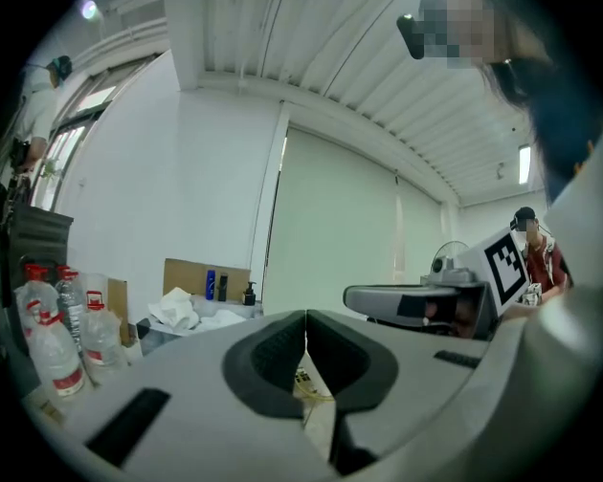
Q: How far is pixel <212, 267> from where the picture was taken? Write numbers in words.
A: Eighty-six centimetres.
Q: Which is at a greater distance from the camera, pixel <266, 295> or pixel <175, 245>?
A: Pixel <266, 295>.
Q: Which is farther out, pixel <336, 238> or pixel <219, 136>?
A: Pixel <336, 238>.
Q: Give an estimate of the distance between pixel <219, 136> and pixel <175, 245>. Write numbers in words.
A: Ninety-four centimetres.
